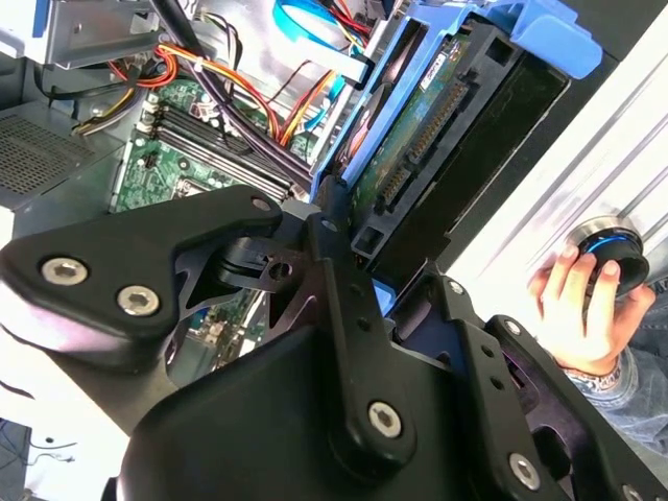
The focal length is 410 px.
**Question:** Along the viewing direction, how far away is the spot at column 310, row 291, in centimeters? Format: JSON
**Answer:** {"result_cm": 10}

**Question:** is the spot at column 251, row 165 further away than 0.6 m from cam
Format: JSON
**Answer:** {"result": false}

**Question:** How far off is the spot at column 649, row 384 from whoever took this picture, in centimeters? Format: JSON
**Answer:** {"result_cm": 53}

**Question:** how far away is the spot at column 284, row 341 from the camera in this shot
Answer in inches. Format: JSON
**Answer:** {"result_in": 3}

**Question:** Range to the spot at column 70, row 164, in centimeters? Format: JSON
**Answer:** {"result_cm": 33}

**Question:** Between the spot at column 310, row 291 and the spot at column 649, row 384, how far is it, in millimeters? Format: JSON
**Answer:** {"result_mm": 631}

